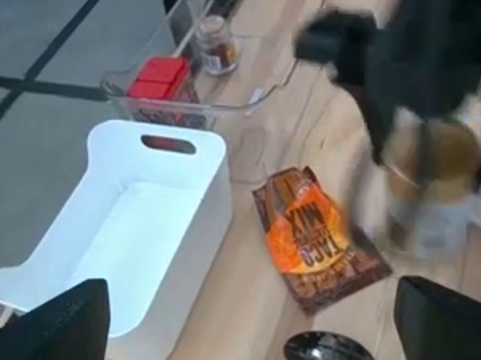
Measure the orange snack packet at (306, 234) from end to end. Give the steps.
Actual size ≈ 11.9 cm
Endpoints: (268, 181), (350, 293)
Apparent size = sqrt((350 - 268)^2 + (293 - 181)^2) = 139 px
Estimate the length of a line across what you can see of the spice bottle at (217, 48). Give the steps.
Actual size ≈ 6.6 cm
Endpoints: (208, 16), (225, 72)
Apparent size = sqrt((225 - 208)^2 + (72 - 16)^2) = 59 px
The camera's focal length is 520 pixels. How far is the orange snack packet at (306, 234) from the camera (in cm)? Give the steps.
Depth = focal length * actual size / apparent size = 520 * 11.9 / 139 = 44.5 cm
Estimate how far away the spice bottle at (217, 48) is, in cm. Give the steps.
Depth = focal length * actual size / apparent size = 520 * 6.6 / 59 = 58.2 cm
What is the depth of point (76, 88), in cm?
223.1
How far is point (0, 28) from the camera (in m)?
2.715
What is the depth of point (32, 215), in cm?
181.7
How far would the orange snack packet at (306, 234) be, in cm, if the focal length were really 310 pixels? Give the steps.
Depth = focal length * actual size / apparent size = 310 * 11.9 / 139 = 26.5 cm
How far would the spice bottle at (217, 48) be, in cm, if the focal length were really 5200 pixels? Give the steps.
Depth = focal length * actual size / apparent size = 5200 * 6.6 / 59 = 581.7 cm
